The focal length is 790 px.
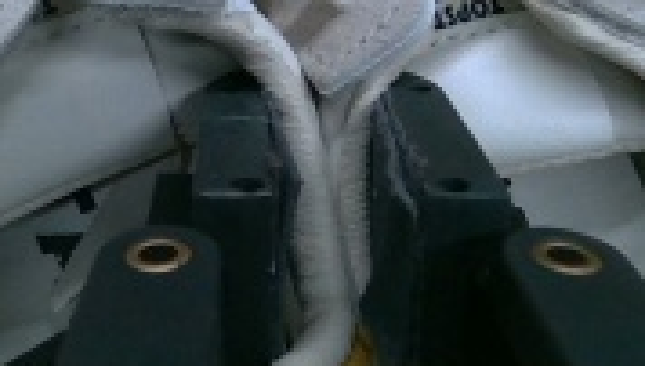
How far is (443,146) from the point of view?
82 millimetres

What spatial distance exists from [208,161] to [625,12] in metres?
0.055

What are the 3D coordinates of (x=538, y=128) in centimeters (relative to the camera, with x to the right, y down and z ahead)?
(2.7, -0.7, 10.3)

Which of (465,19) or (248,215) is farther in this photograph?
(465,19)

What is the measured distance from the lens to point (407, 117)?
8.7cm

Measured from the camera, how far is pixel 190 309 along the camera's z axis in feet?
0.207

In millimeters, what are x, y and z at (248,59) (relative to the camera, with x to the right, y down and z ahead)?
(-9, -14, 89)

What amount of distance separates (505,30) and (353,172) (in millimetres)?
26

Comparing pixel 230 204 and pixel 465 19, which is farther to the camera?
pixel 465 19

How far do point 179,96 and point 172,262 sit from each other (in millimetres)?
29

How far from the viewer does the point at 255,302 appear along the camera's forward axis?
77 millimetres

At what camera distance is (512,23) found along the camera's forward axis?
99 mm

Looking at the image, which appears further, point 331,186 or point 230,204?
point 331,186

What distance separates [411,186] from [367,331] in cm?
2.0

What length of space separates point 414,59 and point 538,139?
20mm

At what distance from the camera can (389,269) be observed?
83 mm

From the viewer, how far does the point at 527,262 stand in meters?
0.072

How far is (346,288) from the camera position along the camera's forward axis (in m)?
0.091

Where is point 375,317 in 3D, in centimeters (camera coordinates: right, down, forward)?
(0.5, 1.4, 8.8)

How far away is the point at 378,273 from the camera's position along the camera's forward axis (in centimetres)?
8.7
